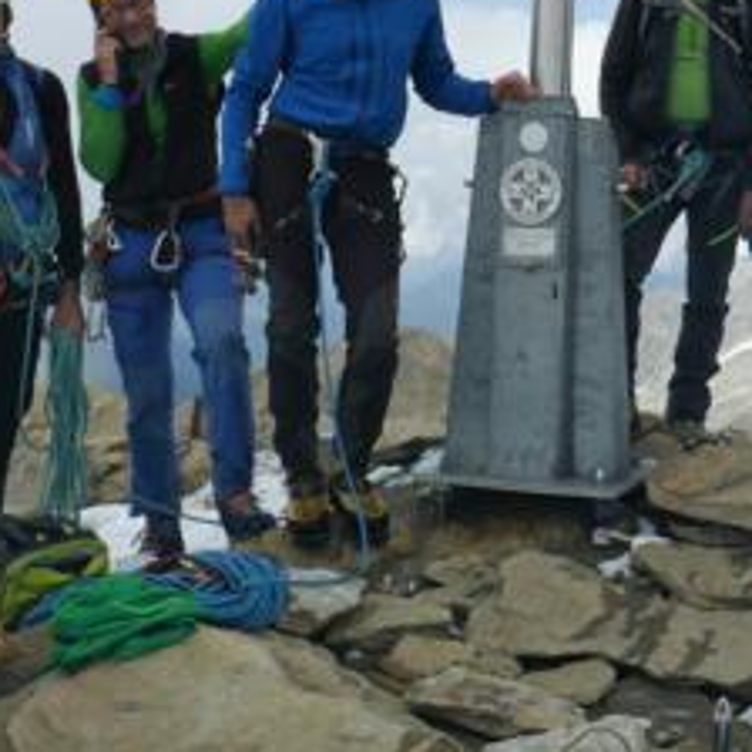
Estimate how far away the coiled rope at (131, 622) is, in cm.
355.0
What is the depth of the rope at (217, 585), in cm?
382.0
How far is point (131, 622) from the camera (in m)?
3.480
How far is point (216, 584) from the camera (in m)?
3.755
